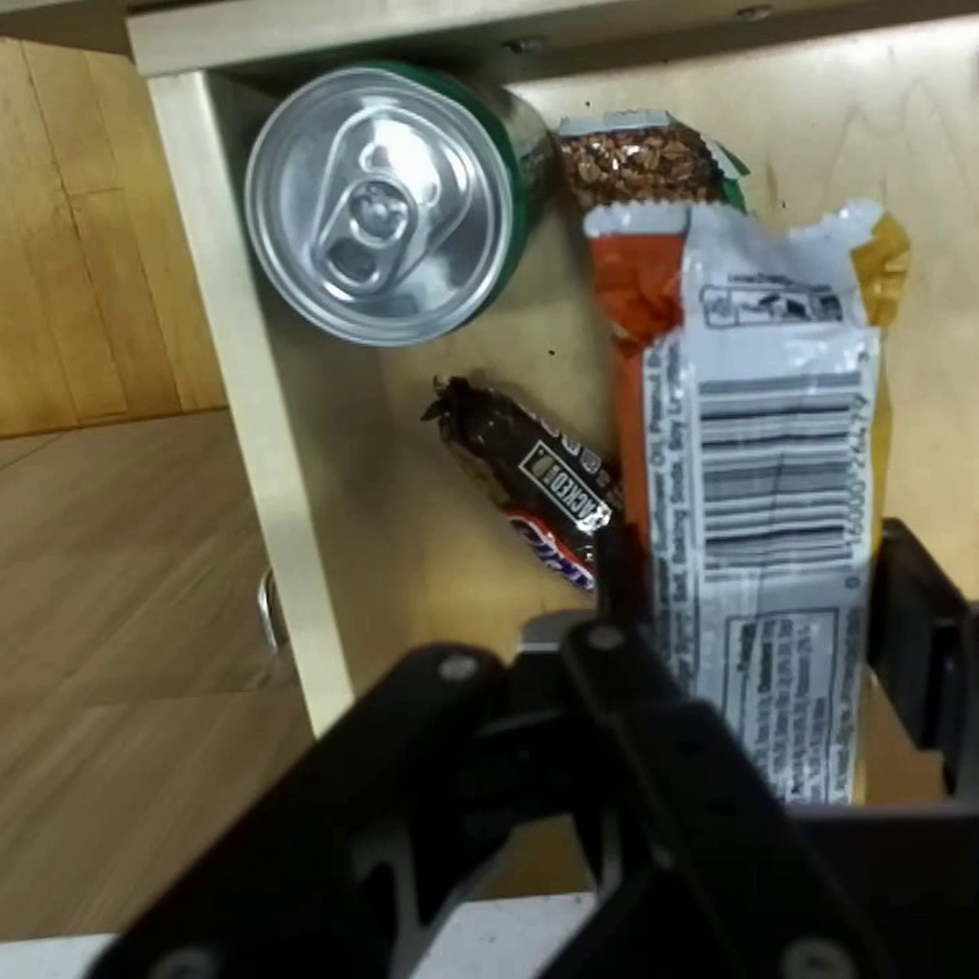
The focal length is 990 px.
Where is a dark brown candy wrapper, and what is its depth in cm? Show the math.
Position in the image: (545, 477)
Opposite edges: (494, 501), (569, 438)
Apparent size = √((569 - 494)² + (501 - 438)²) = 98 px
Physical size ≈ 3.0 cm
Depth = focal length × physical size / apparent size = 990 × 3.0 / 98 = 30.3 cm
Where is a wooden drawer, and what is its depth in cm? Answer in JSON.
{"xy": [842, 97], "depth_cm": 28.4}
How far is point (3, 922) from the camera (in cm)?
29.1
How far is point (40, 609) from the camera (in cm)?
53.7
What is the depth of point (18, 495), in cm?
78.9
